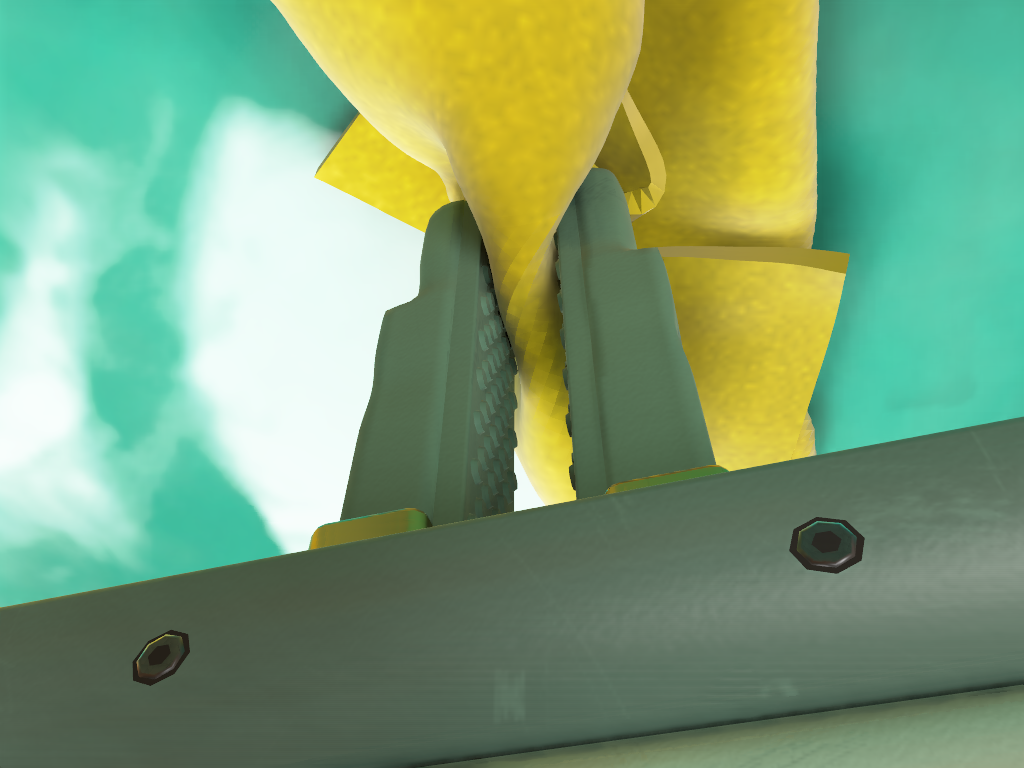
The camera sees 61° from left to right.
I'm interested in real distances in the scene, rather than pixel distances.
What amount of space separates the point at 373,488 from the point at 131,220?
0.366ft

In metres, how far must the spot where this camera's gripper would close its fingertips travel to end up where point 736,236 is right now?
0.04

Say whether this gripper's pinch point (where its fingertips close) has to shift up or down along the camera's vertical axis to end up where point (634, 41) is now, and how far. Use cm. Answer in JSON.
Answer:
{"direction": "up", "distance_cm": 2.1}

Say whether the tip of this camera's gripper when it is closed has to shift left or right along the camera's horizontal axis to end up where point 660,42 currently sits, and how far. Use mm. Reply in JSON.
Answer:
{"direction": "right", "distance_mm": 19}

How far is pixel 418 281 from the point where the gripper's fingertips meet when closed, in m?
0.04

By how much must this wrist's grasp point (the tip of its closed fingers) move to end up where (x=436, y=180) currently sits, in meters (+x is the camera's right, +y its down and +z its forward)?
(-0.018, -0.012, 0.010)

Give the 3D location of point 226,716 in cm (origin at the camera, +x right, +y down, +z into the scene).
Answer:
(-2.0, 2.4, 6.1)

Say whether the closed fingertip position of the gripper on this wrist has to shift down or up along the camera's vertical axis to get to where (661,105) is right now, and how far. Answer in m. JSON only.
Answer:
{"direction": "up", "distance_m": 0.020}

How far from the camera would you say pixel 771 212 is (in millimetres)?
147

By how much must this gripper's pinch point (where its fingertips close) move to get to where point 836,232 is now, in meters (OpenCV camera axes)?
(0.058, -0.003, 0.014)

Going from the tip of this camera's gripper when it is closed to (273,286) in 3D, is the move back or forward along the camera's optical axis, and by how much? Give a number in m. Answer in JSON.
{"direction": "forward", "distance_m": 0.032}

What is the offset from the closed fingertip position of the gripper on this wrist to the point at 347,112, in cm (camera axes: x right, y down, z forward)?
(-3.4, -2.4, 0.8)

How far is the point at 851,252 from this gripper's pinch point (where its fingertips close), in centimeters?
6.4

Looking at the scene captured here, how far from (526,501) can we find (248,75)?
0.11m

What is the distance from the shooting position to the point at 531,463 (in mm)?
139

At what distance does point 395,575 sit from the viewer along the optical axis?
2.64 inches

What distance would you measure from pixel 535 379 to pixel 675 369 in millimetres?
35

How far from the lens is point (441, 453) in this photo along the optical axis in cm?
9.7

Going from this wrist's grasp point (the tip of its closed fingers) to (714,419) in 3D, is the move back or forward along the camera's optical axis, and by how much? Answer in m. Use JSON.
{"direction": "forward", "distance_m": 0.025}

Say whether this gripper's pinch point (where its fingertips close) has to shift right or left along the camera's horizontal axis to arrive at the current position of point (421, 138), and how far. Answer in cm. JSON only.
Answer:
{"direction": "left", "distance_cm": 1.8}
